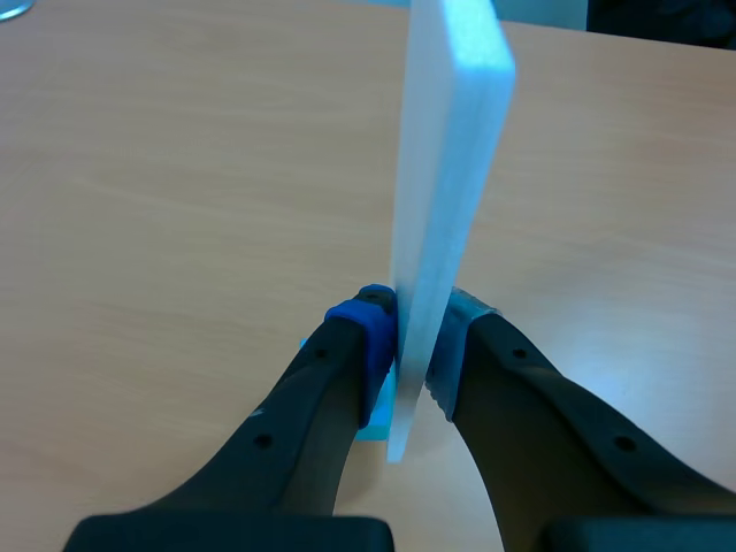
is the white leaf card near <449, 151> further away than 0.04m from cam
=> Yes
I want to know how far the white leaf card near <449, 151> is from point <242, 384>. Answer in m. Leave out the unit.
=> 0.162
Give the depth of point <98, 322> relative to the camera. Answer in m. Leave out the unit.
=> 0.208
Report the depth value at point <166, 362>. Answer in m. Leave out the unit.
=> 0.198
